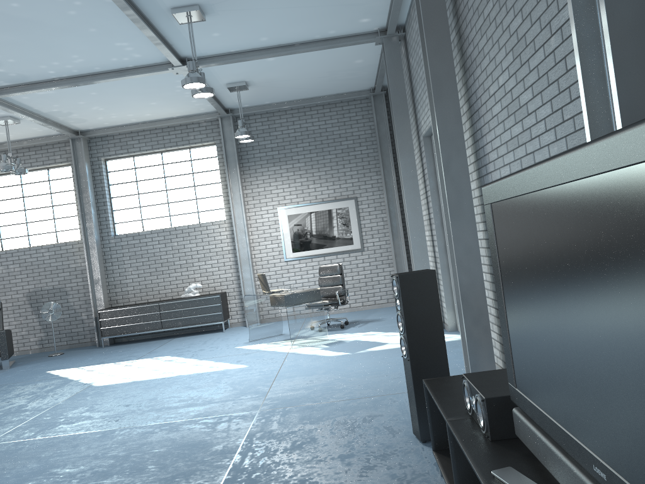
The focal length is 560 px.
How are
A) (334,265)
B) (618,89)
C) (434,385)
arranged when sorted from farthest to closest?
(334,265), (434,385), (618,89)

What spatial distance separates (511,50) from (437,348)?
187 cm

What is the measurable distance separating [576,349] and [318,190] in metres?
9.24

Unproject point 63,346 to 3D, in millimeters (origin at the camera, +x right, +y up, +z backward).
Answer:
(-4915, -1989, -10591)

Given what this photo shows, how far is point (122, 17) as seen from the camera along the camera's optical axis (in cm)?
600

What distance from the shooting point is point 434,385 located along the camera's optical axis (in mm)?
2868

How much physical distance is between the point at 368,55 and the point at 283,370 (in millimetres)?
4851

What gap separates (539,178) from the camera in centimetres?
137

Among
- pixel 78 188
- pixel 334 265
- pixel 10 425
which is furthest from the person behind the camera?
pixel 78 188

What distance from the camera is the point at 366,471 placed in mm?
3131

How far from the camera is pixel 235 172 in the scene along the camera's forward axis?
10266mm

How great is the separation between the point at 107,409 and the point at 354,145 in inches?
261

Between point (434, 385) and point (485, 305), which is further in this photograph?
point (485, 305)

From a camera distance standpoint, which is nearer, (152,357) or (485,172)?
(485,172)

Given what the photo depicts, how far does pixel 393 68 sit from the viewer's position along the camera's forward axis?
286 inches

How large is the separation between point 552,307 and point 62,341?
1086 cm

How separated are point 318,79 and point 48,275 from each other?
6.28m

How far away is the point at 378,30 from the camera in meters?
7.29

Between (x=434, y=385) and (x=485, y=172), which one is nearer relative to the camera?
(x=434, y=385)

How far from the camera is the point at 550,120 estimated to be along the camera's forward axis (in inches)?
116

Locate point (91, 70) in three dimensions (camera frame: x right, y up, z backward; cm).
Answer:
(-306, 227, -739)

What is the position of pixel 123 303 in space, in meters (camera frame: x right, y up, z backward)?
(-3.76, -1.16, -10.56)

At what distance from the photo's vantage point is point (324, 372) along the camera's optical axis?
5.70 meters
